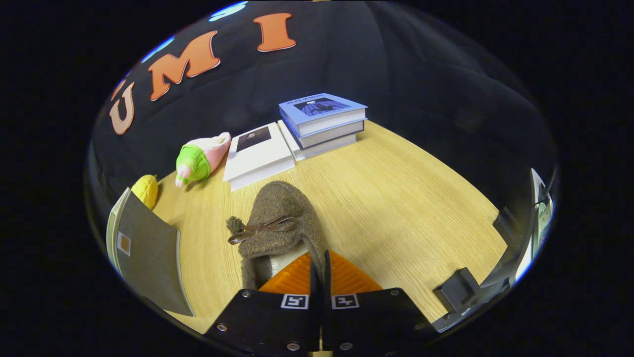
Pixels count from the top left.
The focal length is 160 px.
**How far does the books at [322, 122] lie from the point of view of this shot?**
30.3cm.

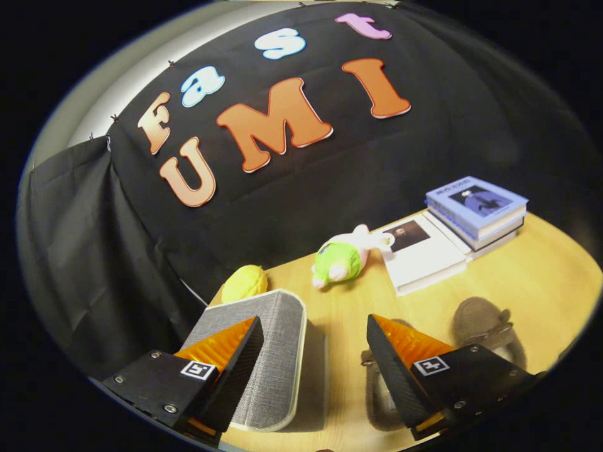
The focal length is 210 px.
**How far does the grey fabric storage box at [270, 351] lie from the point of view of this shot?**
19.8cm.

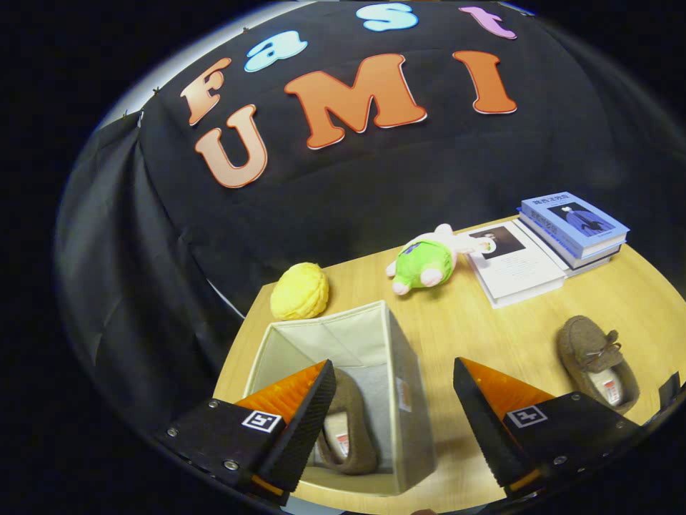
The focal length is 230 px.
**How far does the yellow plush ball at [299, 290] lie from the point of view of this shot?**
54.5cm.

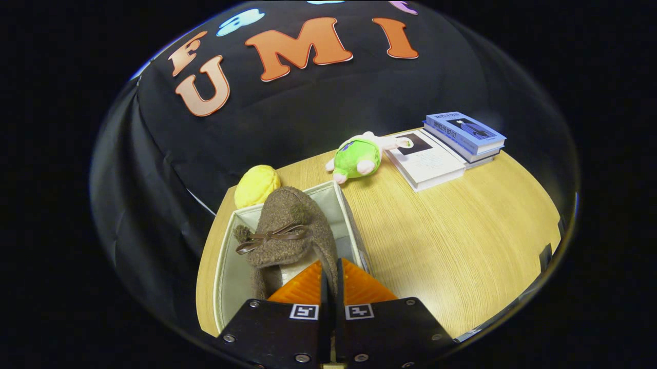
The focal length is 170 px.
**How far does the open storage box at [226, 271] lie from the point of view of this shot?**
16.9cm.

